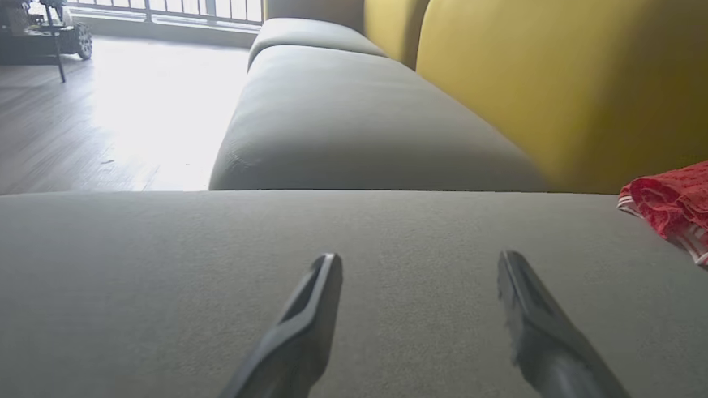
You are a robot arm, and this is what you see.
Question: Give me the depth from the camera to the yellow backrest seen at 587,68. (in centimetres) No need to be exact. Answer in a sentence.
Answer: It's about 65 centimeters away.

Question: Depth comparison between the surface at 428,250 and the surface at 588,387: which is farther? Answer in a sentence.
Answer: The surface at 428,250 is further away.

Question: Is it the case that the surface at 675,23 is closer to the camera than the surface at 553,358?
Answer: no

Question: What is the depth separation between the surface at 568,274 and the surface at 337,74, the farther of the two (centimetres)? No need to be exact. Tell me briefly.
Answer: Estimated 77 centimeters.

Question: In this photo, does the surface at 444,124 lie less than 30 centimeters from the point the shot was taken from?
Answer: no

